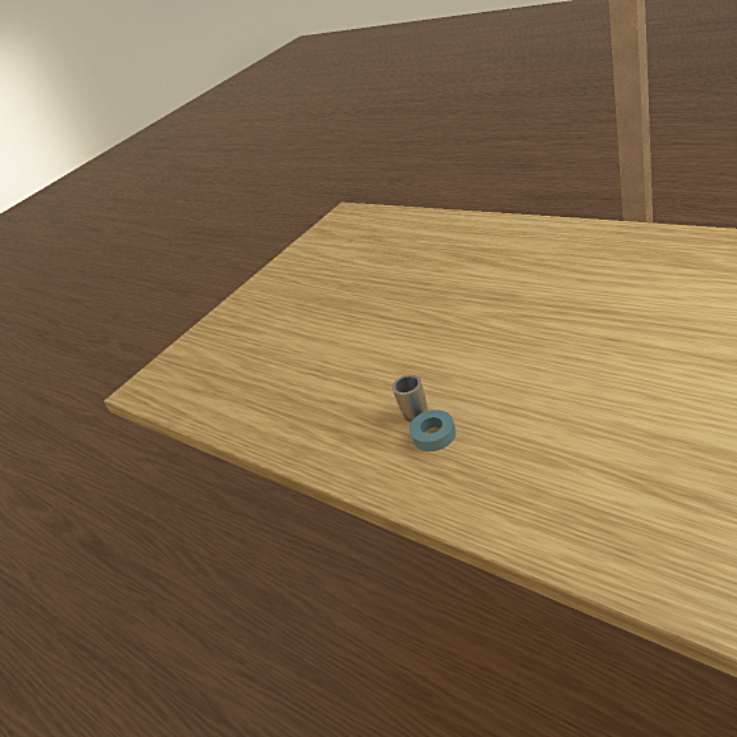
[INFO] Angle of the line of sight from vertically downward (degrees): 54°
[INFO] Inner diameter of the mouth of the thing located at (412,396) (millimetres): 33mm
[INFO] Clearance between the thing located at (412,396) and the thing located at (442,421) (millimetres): 7mm
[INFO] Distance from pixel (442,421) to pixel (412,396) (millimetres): 55mm
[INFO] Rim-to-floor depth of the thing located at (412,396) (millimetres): 54mm
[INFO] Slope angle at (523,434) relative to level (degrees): 0°
